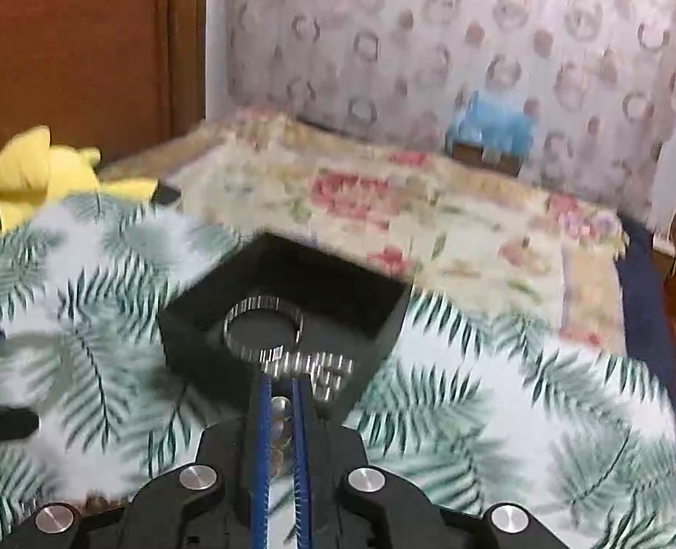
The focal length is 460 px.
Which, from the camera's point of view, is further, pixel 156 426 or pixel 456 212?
pixel 456 212

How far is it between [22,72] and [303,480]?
1151 millimetres

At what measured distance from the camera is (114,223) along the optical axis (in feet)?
1.486

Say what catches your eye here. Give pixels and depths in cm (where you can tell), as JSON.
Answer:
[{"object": "box", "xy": [202, 347], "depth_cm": 26.5}, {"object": "pearls", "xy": [280, 414]}]

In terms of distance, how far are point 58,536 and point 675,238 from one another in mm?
2377

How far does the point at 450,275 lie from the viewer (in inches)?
37.69

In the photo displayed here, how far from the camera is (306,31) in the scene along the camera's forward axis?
200.9 centimetres

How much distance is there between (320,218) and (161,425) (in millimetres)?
848

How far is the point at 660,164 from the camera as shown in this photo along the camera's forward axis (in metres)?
1.677

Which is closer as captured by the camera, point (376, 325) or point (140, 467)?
point (140, 467)

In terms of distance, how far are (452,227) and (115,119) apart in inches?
38.95

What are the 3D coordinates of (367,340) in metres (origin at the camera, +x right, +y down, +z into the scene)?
(0.023, 0.051, 0.354)

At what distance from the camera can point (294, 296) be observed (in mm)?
375

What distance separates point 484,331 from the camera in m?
0.380

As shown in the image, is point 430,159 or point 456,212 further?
point 430,159

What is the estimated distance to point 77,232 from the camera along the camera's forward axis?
0.433 metres

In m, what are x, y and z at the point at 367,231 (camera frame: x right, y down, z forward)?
(0.068, -0.100, 1.064)

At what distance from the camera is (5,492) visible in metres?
0.205
